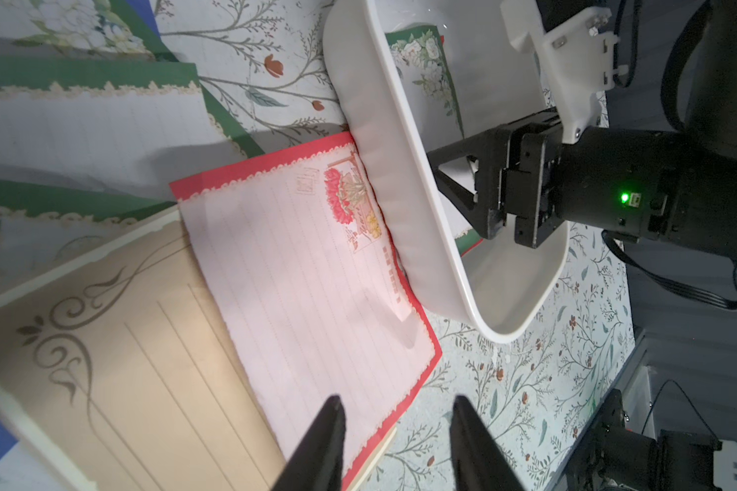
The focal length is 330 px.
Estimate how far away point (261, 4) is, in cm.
18.8
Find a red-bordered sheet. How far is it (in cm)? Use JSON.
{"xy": [321, 311], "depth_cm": 18.4}
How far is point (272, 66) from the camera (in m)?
0.190
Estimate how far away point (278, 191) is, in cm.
17.4
